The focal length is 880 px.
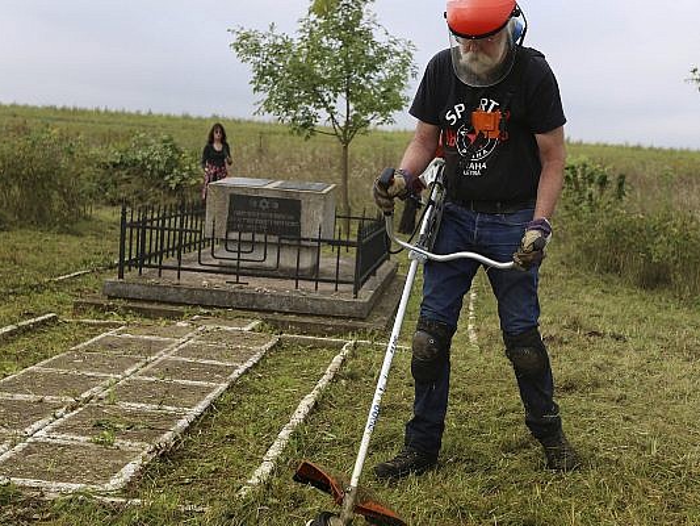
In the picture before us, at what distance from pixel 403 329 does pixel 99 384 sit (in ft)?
10.5

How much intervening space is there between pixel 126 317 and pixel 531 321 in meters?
4.38

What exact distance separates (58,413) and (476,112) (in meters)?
2.65

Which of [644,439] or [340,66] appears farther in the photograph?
[340,66]

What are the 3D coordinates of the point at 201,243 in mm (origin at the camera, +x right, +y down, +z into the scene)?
(-1622, -208, 9631)

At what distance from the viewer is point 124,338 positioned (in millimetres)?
6528

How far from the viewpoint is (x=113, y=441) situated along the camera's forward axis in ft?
14.0

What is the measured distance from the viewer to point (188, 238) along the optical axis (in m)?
10.7

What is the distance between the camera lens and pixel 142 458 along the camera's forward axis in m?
4.02

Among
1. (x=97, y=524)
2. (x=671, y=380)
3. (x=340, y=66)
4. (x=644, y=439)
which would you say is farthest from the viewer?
(x=340, y=66)

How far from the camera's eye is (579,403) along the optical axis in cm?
548

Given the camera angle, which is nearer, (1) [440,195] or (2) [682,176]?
(1) [440,195]

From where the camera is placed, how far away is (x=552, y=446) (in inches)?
166

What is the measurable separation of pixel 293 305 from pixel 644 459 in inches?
151

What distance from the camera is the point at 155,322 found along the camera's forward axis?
7.28 metres

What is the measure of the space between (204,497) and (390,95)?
10612 mm

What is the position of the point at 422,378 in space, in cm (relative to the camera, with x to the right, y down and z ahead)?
(34, 53, 412)

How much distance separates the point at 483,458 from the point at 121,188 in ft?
49.0

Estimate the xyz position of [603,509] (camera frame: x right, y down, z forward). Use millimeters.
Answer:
(1081, 1051, 3798)

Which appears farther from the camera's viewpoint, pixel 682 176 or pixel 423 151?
pixel 682 176

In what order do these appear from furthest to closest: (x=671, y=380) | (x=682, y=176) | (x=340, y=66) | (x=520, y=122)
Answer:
(x=682, y=176), (x=340, y=66), (x=671, y=380), (x=520, y=122)

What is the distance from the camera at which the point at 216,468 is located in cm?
408

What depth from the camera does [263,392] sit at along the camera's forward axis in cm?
540
